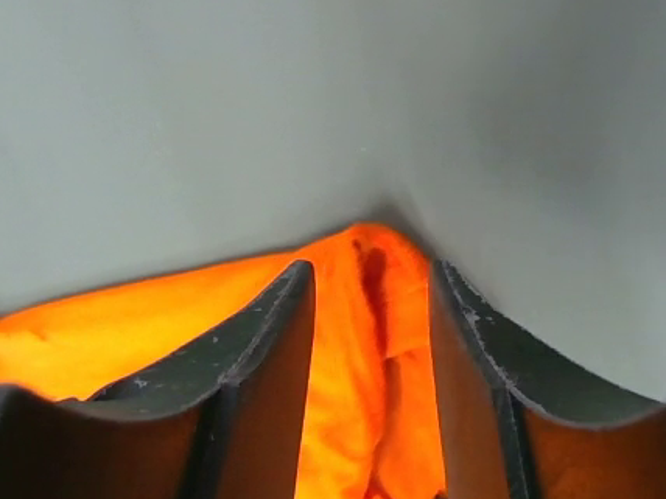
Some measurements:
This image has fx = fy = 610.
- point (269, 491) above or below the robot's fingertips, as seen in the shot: below
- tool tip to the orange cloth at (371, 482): 11.6 centimetres
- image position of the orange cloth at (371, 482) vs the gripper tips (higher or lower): lower
